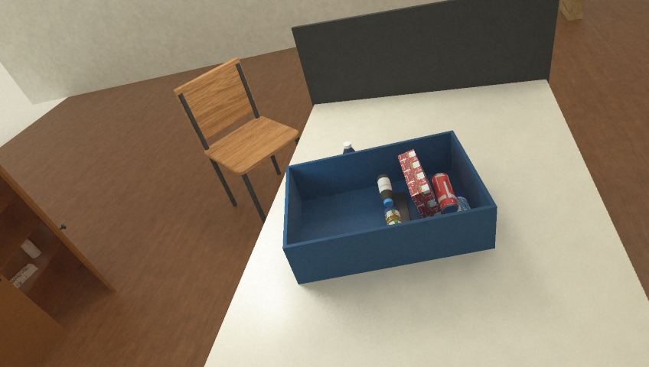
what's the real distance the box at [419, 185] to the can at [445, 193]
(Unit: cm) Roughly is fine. 9
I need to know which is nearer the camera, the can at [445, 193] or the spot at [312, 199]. can at [445, 193]
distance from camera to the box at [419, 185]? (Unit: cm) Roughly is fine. 121
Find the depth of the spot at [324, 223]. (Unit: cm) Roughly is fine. 142
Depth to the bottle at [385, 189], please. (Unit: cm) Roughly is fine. 133
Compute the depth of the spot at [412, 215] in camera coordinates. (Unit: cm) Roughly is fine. 135
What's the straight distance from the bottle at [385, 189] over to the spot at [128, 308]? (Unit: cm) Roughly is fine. 163
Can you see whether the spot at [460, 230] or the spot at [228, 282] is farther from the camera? spot at [228, 282]
